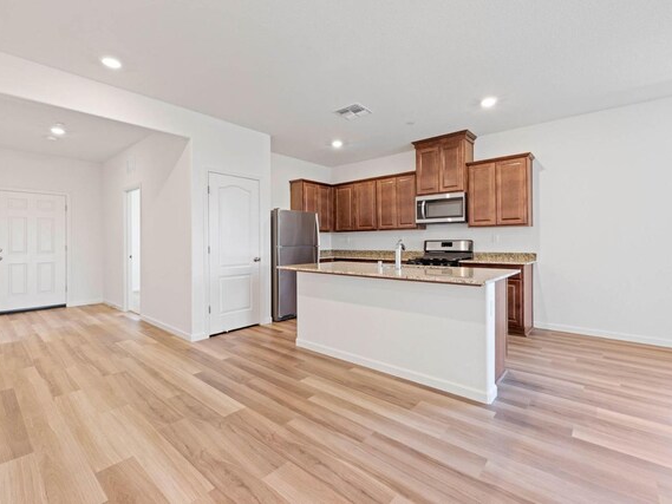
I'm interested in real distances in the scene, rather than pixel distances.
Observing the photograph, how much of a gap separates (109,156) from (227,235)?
135 inches

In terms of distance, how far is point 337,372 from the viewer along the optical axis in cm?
304

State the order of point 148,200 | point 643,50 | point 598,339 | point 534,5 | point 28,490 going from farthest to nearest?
point 148,200 → point 598,339 → point 643,50 → point 534,5 → point 28,490

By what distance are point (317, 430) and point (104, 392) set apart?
1.84 m

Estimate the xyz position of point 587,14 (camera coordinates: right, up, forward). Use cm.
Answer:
(175, 165, 230)

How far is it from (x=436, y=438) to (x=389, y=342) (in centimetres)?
105

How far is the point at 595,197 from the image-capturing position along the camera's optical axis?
413 centimetres

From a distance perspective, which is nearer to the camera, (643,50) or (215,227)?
(643,50)

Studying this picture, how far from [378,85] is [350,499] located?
3.39 m

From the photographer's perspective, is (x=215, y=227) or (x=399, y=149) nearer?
(x=215, y=227)

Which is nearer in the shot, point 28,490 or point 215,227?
point 28,490

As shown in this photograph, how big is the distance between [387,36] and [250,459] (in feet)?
10.0

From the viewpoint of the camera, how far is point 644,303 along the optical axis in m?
3.84

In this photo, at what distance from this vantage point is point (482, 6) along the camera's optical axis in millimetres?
2229

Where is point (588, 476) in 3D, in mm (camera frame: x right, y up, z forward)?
(1298, -1154, 1701)

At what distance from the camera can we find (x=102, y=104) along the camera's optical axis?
3.27 metres

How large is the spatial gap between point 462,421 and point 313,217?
3.97 m

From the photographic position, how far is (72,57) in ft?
9.22

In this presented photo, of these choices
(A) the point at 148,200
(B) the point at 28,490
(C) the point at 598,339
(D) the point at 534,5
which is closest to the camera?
(B) the point at 28,490

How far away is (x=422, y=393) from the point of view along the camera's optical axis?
103 inches

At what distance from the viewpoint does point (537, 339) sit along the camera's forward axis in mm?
4008

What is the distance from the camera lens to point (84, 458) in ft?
6.08

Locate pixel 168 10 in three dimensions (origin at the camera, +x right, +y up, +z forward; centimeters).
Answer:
(-116, 167, 227)
